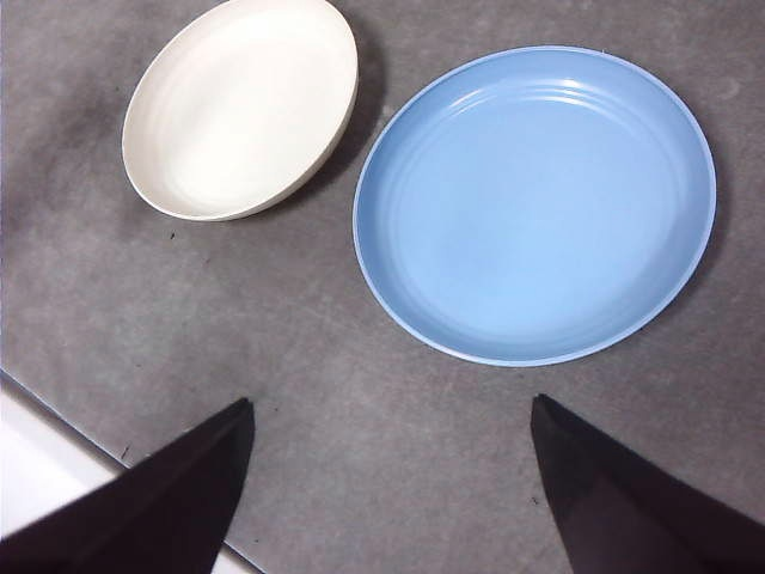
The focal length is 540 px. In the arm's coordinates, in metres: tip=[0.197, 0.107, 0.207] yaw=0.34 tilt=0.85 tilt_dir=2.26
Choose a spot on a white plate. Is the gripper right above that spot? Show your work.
White plate: pixel (238, 108)
Spot straight below the gripper: (519, 477)
Offset right in the picture ≈ -0.194 m
Offset up in the picture ≈ 0.276 m
Picture right, in the arm's axes = (cos(yaw), sin(yaw)) = (cos(0.34), sin(0.34)) = (0.943, 0.333)
Picture up, in the arm's axes = (-sin(yaw), cos(yaw)) = (-0.333, 0.943)
Move = offset right × picture right + offset up × picture up = -0.194 × (0.943, 0.333) + 0.276 × (-0.333, 0.943) = (-0.275, 0.196) m
New position = tip + move = (0.197, 0.107) + (-0.275, 0.196) = (-0.078, 0.303) m
Length of the move = √((-0.275)² + 0.196²) = 0.338 m
Lined up (within 0.02 m)? 0.338 ≥ 0.02, so no
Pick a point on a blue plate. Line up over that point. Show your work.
Blue plate: pixel (537, 202)
Spot straight below the gripper: (519, 477)
Offset right in the picture ≈ 0.025 m
Offset up in the picture ≈ 0.155 m
Picture right, in the arm's axes = (cos(yaw), sin(yaw)) = (cos(0.34), sin(0.34)) = (0.943, 0.333)
Picture up, in the arm's axes = (-sin(yaw), cos(yaw)) = (-0.333, 0.943)
Move = offset right × picture right + offset up × picture up = 0.025 × (0.943, 0.333) + 0.155 × (-0.333, 0.943) = (-0.028, 0.154) m
New position = tip + move = (0.197, 0.107) + (-0.028, 0.154) = (0.169, 0.261) m
Length of the move = √((-0.028)² + 0.154²) = 0.157 m
Lined up already (within 0.02 m)? 0.157 ≥ 0.02, so no
